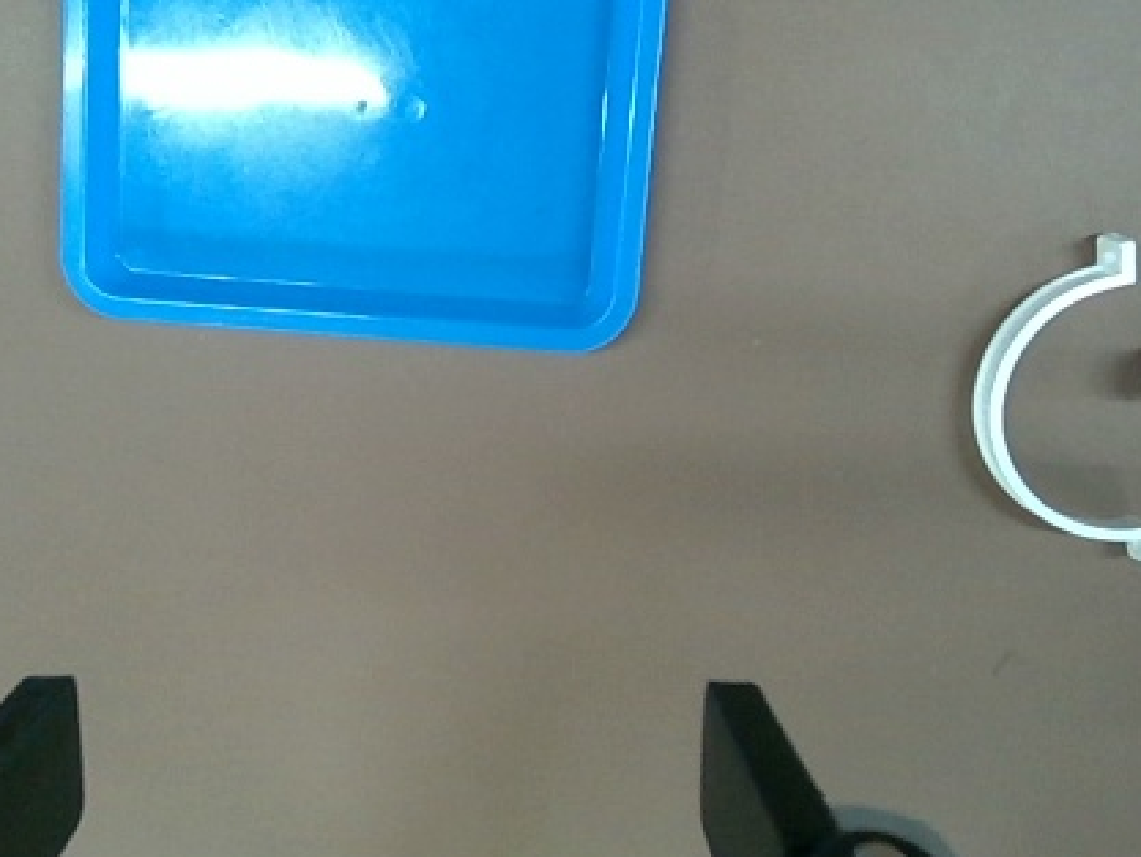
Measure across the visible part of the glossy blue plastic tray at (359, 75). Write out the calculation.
Actual size ≈ 33.4 cm
Edges: (63, 72), (652, 115)
Size in the image = √((652 − 63)² + (115 − 72)²) = 591 px
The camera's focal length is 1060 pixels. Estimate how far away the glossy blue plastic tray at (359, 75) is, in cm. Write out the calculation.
Distance = focal length × actual size ÷ size in the image = 1060 × 33.4 ÷ 591 = 59.9 cm
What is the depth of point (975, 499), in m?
0.647
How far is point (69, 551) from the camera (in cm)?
67.1
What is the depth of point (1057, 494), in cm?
64.5
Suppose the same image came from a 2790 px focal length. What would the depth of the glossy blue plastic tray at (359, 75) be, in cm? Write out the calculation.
Distance = focal length × actual size ÷ size in the image = 2790 × 33.4 ÷ 591 = 157.7 cm
